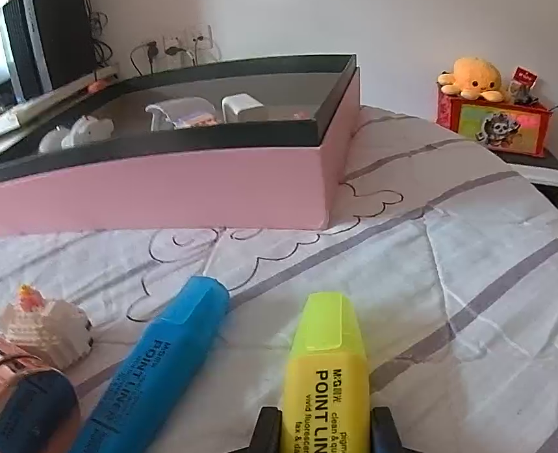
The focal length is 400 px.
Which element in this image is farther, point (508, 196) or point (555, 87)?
point (555, 87)

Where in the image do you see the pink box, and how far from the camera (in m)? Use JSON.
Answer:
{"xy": [161, 193], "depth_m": 0.222}

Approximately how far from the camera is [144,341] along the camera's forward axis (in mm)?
136

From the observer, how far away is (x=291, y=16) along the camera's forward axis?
1184mm

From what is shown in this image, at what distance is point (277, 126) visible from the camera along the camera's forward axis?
0.623 ft

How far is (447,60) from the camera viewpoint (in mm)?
1158

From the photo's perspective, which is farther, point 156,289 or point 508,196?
point 508,196

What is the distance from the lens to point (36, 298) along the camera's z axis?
0.478ft

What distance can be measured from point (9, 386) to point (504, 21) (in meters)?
1.44

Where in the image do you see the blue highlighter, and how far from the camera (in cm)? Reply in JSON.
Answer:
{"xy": [147, 394], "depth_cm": 11.7}

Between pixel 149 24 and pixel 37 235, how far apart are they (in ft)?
4.14

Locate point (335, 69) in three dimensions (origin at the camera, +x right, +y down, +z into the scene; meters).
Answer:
(0.052, -0.162, 0.383)

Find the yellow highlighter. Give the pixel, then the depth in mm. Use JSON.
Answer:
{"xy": [325, 448], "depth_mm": 90}

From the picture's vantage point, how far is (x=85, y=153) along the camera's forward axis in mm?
221

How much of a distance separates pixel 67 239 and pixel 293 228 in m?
0.15

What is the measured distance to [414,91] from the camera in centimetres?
124.1

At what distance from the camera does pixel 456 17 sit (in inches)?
42.26

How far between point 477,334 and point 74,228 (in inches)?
9.88

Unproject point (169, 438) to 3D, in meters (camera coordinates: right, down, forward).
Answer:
(-0.038, 0.067, 0.114)

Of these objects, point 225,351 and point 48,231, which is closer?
point 225,351
